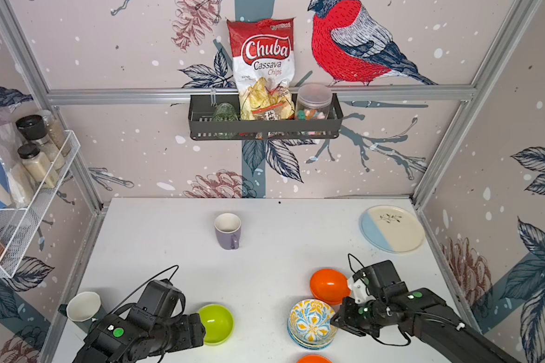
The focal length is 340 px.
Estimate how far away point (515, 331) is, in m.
0.845
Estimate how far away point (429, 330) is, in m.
0.557
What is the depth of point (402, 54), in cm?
89.9
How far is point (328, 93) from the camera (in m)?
0.847
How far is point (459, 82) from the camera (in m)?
0.947
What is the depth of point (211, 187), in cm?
123.8
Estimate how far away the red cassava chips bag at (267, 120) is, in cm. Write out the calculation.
Physical span ~ 14.2 cm
Edges: (241, 120), (293, 119)
Span in the image = sqrt((293 - 241)**2 + (120 - 119)**2) = 52 px
Distance from the camera = focal length * physical span / span in the image = 340 * 14.2 / 52 = 92.8 cm
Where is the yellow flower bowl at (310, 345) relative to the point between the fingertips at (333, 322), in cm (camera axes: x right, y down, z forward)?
-6.2, 4.8, -2.2
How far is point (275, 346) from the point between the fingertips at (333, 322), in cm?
16.7
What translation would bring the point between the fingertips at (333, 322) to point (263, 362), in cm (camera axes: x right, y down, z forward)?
-17.2, 10.9, 2.9
